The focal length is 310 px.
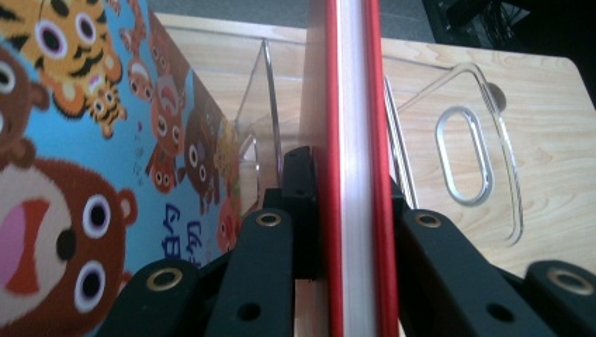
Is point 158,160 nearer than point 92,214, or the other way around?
point 92,214

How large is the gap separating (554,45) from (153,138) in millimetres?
1582

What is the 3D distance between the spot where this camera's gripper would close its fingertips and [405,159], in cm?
12.0

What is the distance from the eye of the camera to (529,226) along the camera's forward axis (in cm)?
41.1

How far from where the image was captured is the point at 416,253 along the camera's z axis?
0.067 meters

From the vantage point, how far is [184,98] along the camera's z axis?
16.1 cm

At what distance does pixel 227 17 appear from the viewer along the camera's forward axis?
115.7 centimetres

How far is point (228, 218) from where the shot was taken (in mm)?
225

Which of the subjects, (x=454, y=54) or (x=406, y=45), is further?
(x=454, y=54)

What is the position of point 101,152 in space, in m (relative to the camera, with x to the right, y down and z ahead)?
(-0.058, -0.005, 0.090)

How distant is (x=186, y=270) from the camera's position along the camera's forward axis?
0.203 ft

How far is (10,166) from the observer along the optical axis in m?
0.062

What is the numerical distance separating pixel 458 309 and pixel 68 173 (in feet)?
0.300

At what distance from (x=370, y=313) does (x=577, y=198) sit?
0.571 meters

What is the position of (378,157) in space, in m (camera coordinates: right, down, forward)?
(0.019, -0.003, 0.072)

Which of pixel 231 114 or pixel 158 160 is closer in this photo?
pixel 158 160

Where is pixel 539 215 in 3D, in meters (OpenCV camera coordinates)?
(0.337, 0.066, 0.423)

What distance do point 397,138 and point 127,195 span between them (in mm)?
174

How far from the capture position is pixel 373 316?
0.207 feet

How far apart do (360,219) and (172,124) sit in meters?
0.108

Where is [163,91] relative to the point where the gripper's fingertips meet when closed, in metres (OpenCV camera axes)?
(-0.070, -0.036, 0.024)

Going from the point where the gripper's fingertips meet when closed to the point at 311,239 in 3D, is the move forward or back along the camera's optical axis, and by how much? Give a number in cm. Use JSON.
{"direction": "back", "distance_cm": 2.8}

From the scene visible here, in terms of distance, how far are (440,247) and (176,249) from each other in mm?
109

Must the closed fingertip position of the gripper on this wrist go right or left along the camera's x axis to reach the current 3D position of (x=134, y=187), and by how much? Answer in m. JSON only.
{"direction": "left", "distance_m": 0.067}

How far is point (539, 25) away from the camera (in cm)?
125.4

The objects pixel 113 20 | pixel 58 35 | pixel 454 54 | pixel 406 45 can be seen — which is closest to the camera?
pixel 58 35

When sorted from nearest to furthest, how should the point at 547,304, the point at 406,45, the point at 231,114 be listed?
1. the point at 547,304
2. the point at 231,114
3. the point at 406,45
